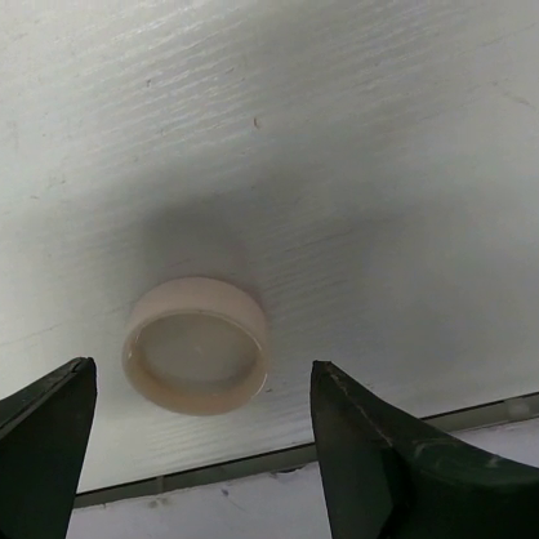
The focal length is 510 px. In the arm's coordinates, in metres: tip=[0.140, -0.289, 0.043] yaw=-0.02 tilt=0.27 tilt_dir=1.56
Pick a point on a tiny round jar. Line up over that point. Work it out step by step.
Tiny round jar: pixel (196, 346)
Spot straight below the gripper: (203, 316)
Offset right in the picture ≈ -0.003 m
Offset up in the picture ≈ -0.014 m
Picture right, in the arm's axes = (cos(yaw), sin(yaw)) = (cos(-0.02), sin(-0.02)) = (1.000, -0.020)
Picture up, in the arm's axes = (-sin(yaw), cos(yaw)) = (0.020, 1.000)
Move = offset right · picture right + offset up · picture up = -0.003 · (1.000, -0.020) + (-0.014) · (0.020, 1.000) = (-0.003, -0.014) m
Goal = tip + move = (0.140, -0.289) + (-0.003, -0.014) = (0.137, -0.303) m
Length of the move = √((-0.003)² + (-0.014)²) = 0.014 m
Lined up before moving (within 0.02 m)? 0.014 < 0.02, so yes
